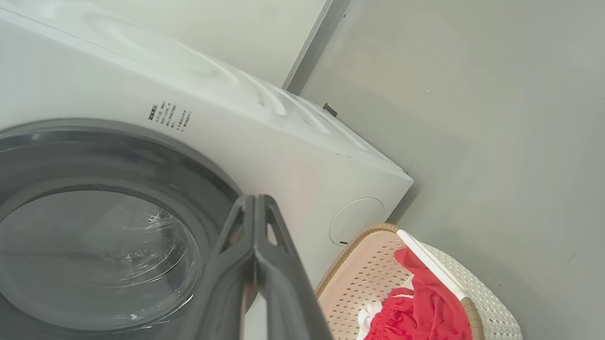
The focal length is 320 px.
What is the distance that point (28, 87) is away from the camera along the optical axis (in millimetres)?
328

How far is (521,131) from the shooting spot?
0.486 m

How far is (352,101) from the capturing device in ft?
2.861

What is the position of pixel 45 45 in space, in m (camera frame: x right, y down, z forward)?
(-0.270, -0.133, 0.320)

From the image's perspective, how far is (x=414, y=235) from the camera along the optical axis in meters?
0.584

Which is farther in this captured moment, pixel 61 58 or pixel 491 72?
pixel 491 72

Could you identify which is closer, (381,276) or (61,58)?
(61,58)

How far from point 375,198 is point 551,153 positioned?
24.4 cm

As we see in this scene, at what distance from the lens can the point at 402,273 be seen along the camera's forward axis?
0.536m

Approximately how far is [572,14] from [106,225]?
0.731 meters

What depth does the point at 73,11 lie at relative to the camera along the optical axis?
505mm

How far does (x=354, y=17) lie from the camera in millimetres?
985

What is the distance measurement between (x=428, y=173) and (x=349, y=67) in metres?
0.450

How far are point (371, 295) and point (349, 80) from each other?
576 mm

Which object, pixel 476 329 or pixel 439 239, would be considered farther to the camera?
pixel 439 239

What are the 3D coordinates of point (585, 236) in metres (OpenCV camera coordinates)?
(0.322, 0.076, 0.386)

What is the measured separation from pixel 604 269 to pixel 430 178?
10.68 inches

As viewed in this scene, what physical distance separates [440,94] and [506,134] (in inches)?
6.25

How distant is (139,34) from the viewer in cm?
64.0

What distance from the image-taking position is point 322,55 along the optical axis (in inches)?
43.26

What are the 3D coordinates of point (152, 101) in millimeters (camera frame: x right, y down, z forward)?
(-181, -83, 380)
